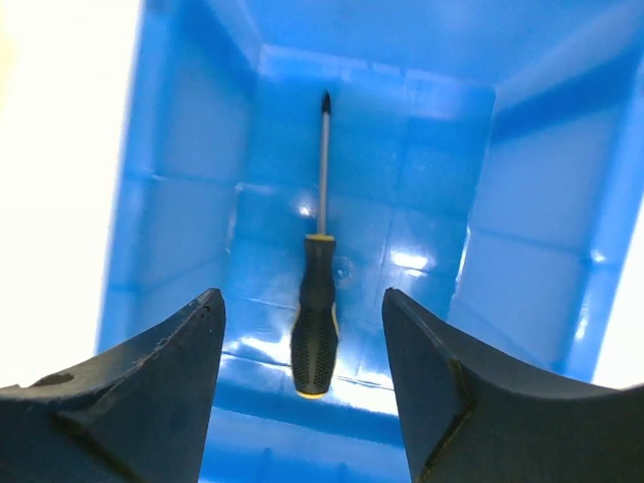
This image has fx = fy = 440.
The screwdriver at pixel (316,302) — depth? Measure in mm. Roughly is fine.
217
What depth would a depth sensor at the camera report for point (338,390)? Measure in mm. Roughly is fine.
239
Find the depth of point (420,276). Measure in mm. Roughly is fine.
231
